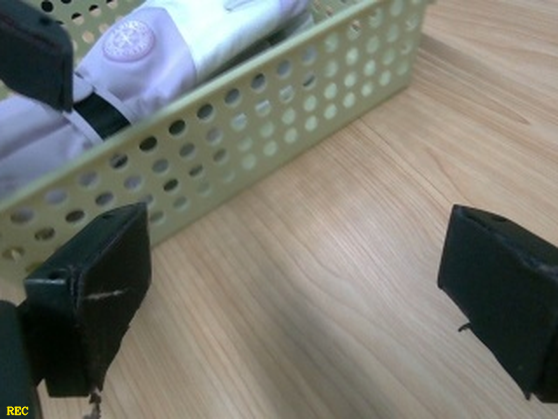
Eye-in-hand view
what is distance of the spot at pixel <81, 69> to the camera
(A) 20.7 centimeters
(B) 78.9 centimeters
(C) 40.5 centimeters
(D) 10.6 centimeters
A
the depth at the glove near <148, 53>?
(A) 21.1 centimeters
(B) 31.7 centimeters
A
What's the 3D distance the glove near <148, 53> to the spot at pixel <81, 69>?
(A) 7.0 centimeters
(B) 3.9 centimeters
B
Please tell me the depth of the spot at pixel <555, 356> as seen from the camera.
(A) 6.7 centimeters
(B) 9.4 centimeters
A
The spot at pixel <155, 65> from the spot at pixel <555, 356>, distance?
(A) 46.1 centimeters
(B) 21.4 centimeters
B
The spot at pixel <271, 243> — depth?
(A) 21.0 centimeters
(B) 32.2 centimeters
A
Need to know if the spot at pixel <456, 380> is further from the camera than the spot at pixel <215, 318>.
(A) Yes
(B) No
B
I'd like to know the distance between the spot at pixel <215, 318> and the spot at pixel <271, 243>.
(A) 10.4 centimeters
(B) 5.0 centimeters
B
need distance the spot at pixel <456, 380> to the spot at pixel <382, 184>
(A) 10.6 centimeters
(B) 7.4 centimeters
A
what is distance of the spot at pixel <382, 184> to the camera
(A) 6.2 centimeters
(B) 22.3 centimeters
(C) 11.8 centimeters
B
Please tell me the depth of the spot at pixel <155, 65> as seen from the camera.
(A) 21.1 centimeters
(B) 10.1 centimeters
A
